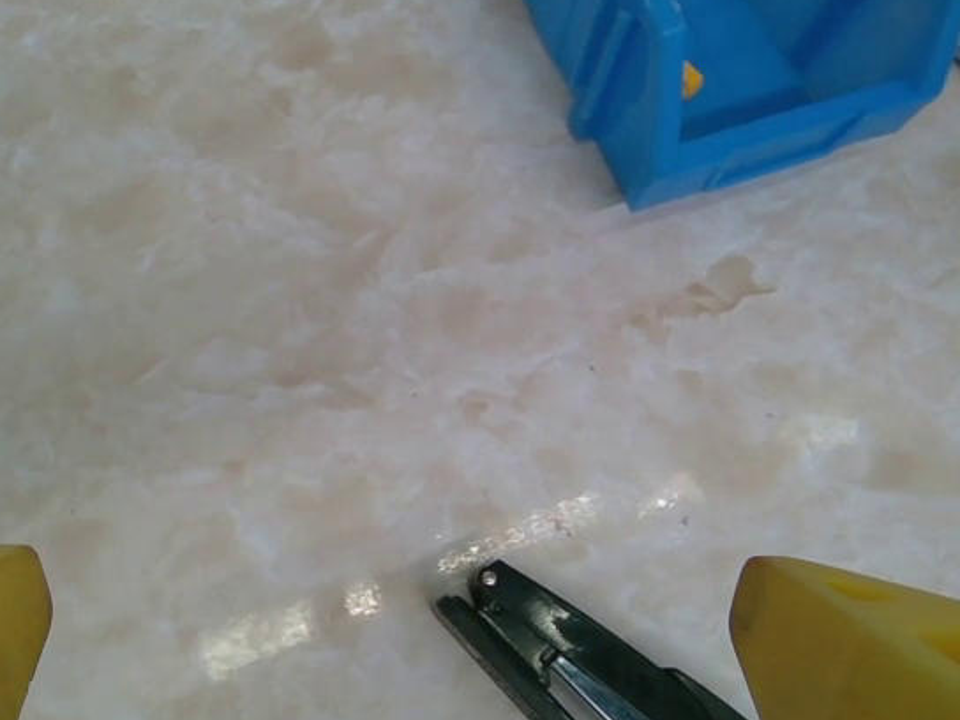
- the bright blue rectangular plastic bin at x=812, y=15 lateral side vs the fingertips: Right.
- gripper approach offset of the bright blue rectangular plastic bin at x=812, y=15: 35 centimetres.
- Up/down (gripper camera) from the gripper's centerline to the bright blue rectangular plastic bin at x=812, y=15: Up.
